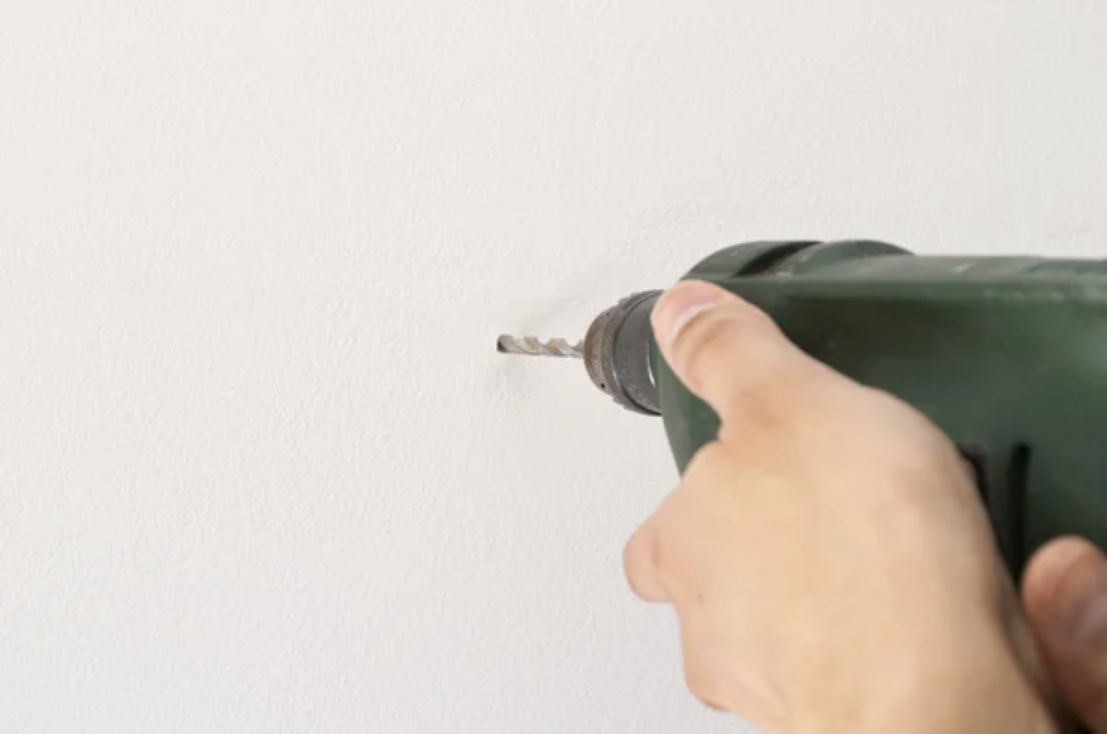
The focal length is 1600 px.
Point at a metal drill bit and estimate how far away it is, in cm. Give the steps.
Pixel: (537, 347)
Endpoints: (497, 343), (582, 351)
Span in the image = sqrt((582 - 497)^2 + (351 - 343)^2) = 85 px
Real span ≈ 3.9 cm
Distance = focal length * real span / span in the image = 1600 * 3.9 / 85 = 73.4 cm
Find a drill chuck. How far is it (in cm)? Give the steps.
Pixel: (624, 353)
Endpoints: (622, 299), (628, 408)
Span in the image = sqrt((628 - 622)^2 + (408 - 299)^2) = 109 px
Real span ≈ 3.8 cm
Distance = focal length * real span / span in the image = 1600 * 3.8 / 109 = 55.8 cm
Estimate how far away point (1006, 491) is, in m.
0.407
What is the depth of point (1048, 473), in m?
0.401
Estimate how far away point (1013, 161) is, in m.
0.837
